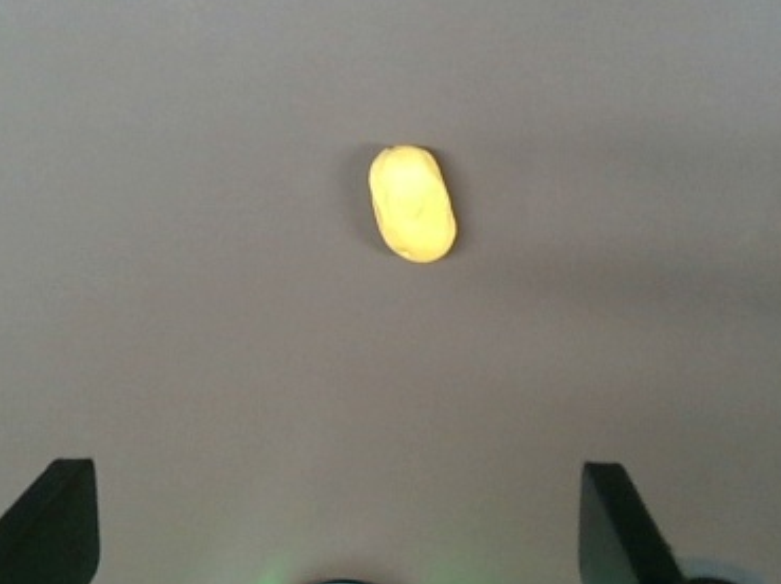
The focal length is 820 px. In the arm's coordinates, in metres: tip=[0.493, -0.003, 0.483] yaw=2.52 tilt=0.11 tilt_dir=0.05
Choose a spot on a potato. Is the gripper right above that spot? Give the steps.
Potato: at (411, 204)
Going straight down, the gripper lands at: (427, 202)
Error right in the picture ≈ -0.012 m
Error up in the picture ≈ -0.001 m
Picture right, in the arm's axes = (cos(yaw), sin(yaw)) = (cos(2.52), sin(2.52)) = (-0.813, 0.582)
Picture up, in the arm's axes = (-sin(yaw), cos(yaw)) = (-0.582, -0.813)
Move = error right × picture right + error up × picture up = -0.012 × (-0.813, 0.582) + (-0.001) × (-0.582, -0.813) = (0.010, -0.006) m
Goal = tip + move = (0.493, -0.003) + (0.010, -0.006) = (0.503, -0.009) m
Length of the move = √(0.010² + (-0.006)²) = 0.012 m
Lined up (within 0.02 m)? 0.012 < 0.02, so yes
